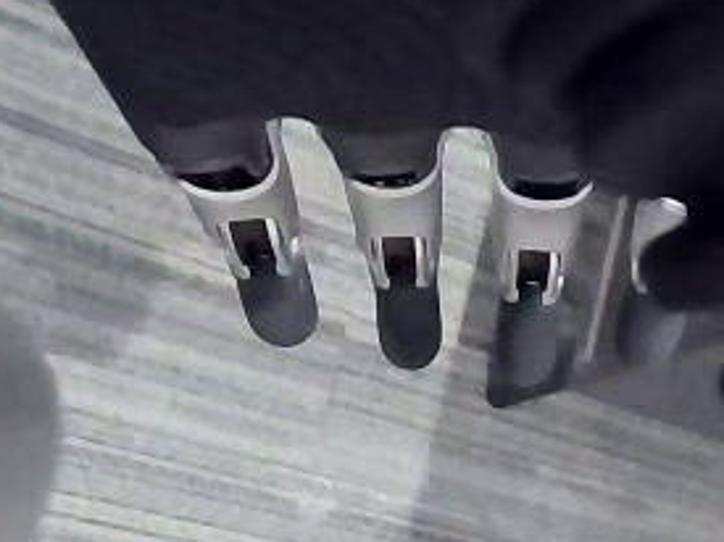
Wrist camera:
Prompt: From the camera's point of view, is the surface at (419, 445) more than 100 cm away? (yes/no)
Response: No.

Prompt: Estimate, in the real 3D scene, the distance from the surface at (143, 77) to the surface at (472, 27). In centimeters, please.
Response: 5.0 cm.

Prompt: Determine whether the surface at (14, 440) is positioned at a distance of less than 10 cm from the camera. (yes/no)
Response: Yes.

